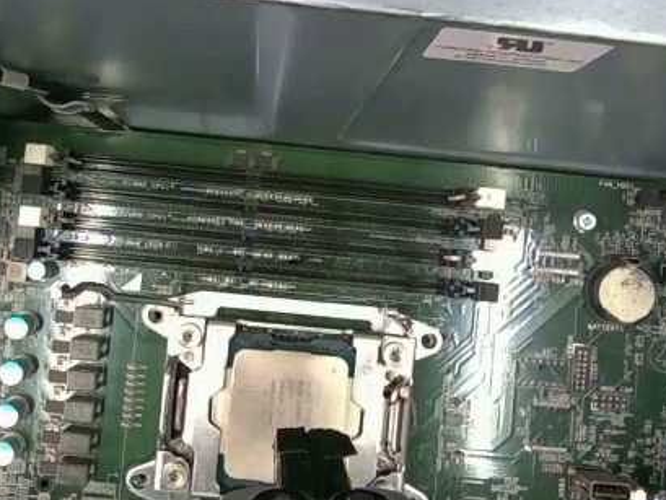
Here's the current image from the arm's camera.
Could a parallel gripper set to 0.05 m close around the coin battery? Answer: Yes.
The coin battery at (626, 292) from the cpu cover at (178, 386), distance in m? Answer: My estimate is 0.156 m.
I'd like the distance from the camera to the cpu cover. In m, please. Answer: It's about 0.216 m away.
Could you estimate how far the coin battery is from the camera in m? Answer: About 0.220 m from the camera.
